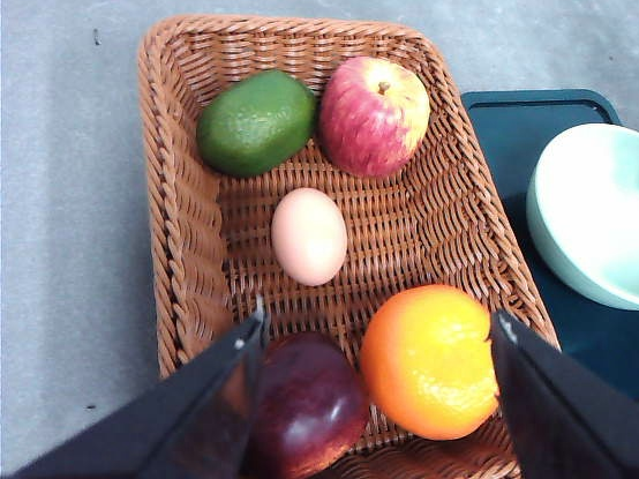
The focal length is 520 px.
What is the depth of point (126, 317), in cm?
29.5
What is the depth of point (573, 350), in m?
0.363
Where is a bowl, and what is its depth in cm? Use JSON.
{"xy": [622, 215], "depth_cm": 41.5}
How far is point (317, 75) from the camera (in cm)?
37.4
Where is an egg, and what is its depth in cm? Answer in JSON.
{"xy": [309, 237], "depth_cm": 29.5}
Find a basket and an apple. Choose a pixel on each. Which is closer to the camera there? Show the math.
Basket: pixel (180, 215), depth ≈ 26.7 cm
Apple: pixel (375, 115), depth ≈ 31.3 cm
Comparison: 26.7 < 31.3
Answer: basket
